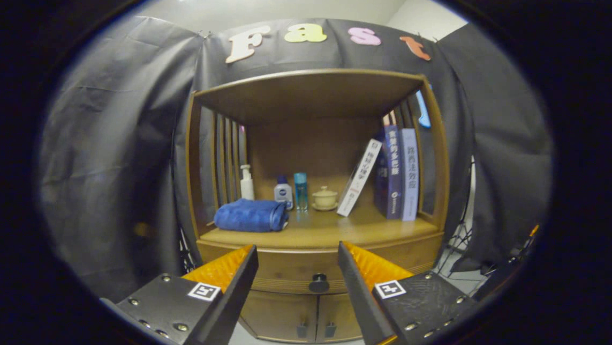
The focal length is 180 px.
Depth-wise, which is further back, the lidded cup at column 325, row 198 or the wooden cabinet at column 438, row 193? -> the lidded cup
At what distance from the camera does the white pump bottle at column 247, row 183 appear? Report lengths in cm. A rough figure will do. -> Roughly 56 cm from the viewpoint.
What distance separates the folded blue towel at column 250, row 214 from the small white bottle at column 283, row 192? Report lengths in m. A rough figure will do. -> My estimate is 0.22 m.
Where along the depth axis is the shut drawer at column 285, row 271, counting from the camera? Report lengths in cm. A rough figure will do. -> I'd estimate 29 cm.
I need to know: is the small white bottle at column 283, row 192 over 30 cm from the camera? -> Yes
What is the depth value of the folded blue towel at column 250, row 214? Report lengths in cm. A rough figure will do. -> It's 37 cm away.
